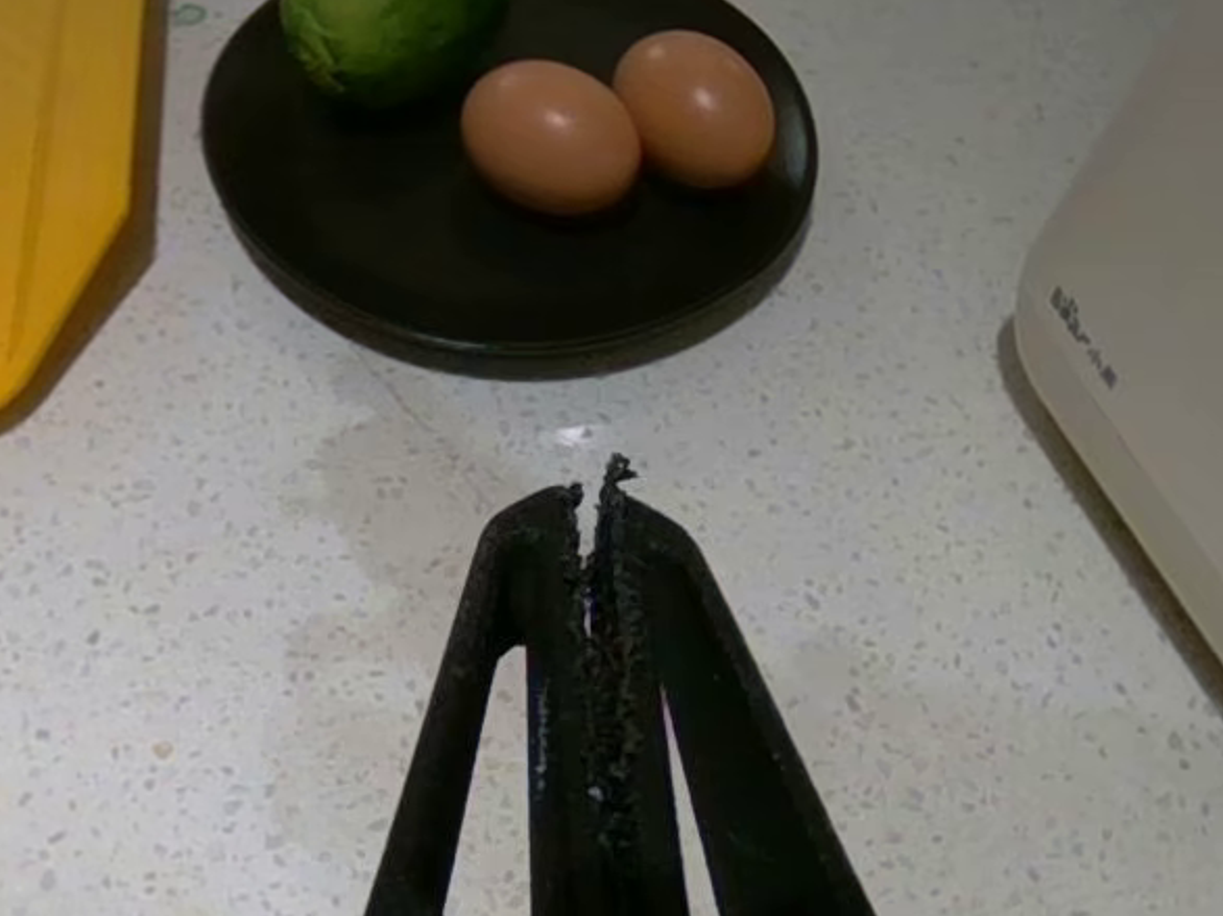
Is the egg too broad to fit between fingers with a 9cm opening? (yes/no) Answer: no
which way does the egg move in the image to get to the black plate located at x=478, y=286, up or down? Answer: down
